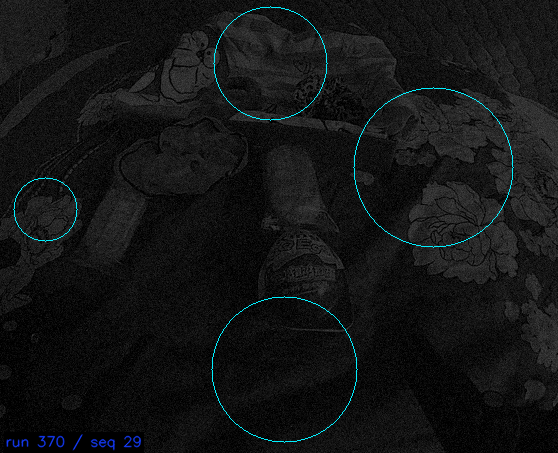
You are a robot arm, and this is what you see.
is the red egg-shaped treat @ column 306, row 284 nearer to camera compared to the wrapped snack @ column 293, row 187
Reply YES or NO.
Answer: YES
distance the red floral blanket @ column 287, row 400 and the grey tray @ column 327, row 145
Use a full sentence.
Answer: Going straight from the red floral blanket @ column 287, row 400 to the grey tray @ column 327, row 145 covers 21.1 centimetres.
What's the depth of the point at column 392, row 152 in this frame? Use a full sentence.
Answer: In camera coordinates, the point at column 392, row 152 has a depth of 25.5 centimetres.
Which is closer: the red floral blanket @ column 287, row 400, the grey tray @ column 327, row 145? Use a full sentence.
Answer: Of the grey tray @ column 327, row 145 and the red floral blanket @ column 287, row 400, the one nearer the lens is the red floral blanket.
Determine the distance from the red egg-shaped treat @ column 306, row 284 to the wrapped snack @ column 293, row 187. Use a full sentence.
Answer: The straight-line distance between the red egg-shaped treat @ column 306, row 284 and the wrapped snack @ column 293, row 187 is 8.7 centimetres.
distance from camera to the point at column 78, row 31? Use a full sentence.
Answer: The estimated depth of the point at column 78, row 31 from the camera is 60.4 centimetres.
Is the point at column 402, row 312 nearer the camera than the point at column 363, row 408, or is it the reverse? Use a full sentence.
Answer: Checking the point at column 402, row 312 against the point at column 363, row 408, the one with less depth is the point at column 363, row 408.
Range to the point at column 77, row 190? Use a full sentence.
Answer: The point at column 77, row 190 sits 27.9 centimetres from the camera.
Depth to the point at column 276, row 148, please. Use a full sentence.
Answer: Measured from the camera, the point at column 276, row 148 is 25.5 centimetres away.
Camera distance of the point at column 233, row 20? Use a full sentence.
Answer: The distance between the camera and the point at column 233, row 20 comes out to 38.3 centimetres.
